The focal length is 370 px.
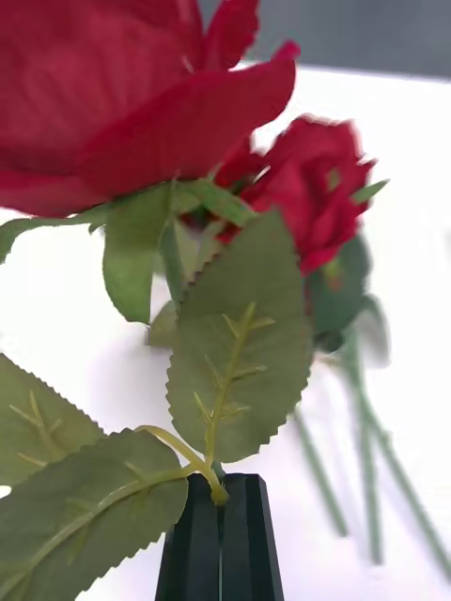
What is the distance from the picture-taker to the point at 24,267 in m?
0.246

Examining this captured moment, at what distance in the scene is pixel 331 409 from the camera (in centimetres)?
26.9

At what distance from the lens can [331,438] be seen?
0.861 ft

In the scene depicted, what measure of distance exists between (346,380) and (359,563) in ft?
0.393

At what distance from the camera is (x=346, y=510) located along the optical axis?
0.249m

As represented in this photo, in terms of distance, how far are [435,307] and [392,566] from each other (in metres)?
0.203

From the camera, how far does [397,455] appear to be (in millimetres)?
271

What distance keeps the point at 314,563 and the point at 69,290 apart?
240 mm

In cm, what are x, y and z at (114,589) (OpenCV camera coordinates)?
(-6.1, 16.2, 20.4)

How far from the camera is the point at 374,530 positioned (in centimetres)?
25.0

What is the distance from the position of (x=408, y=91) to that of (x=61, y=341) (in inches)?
17.23

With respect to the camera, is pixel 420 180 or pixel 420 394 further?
pixel 420 180

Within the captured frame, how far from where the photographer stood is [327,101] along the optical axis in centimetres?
36.8

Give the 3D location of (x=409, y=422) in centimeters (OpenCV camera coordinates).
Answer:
(14.3, 9.4, 28.2)

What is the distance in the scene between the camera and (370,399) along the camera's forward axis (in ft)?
0.917

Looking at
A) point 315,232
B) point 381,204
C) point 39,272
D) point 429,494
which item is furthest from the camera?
point 381,204

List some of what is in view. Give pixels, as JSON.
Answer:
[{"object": "bloom", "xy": [123, 94]}]

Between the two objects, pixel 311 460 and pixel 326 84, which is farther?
pixel 326 84
